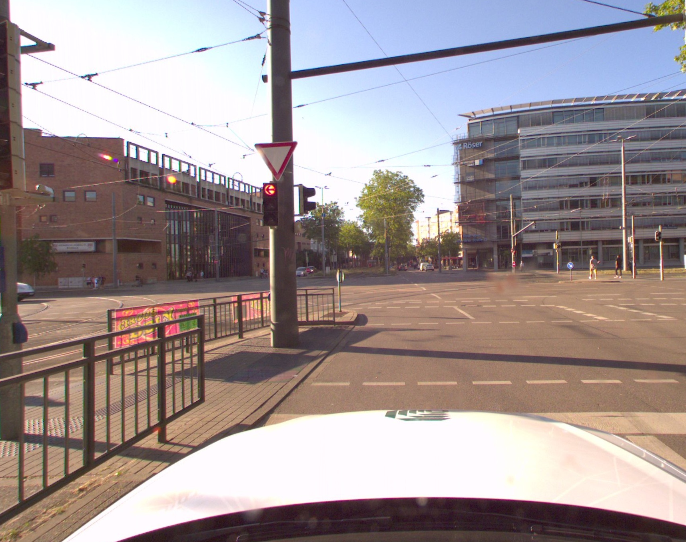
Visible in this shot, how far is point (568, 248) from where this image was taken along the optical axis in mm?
54414

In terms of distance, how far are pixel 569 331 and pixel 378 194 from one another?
59313 mm

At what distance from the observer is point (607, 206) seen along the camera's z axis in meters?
51.7

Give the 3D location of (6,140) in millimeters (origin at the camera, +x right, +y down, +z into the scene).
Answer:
(-2621, -1040, 3621)

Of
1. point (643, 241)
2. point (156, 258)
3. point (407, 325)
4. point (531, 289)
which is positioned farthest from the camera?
point (156, 258)

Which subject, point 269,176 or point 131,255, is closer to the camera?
point 269,176

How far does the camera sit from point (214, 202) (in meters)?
78.6

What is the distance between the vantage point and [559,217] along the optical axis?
176 ft

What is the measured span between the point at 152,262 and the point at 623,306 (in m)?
64.6

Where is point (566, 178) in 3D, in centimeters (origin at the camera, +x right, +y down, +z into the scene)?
(3388, -1388, 5323)

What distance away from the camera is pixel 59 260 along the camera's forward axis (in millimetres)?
59802

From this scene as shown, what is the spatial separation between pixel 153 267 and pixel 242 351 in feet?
210

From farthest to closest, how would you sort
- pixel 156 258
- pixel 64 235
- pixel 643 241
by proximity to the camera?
pixel 156 258 > pixel 64 235 > pixel 643 241

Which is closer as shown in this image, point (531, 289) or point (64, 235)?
point (531, 289)

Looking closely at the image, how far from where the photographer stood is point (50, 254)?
5469 centimetres

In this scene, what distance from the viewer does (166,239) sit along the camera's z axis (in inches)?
2662

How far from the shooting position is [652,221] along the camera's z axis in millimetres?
49836

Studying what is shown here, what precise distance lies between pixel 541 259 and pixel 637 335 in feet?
184

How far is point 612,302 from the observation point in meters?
12.7

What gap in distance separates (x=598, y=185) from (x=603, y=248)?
30.9 ft

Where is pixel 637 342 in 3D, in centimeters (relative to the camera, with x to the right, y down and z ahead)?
(553, 134, 642)

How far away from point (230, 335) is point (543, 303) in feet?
35.4

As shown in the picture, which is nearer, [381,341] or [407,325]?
[381,341]
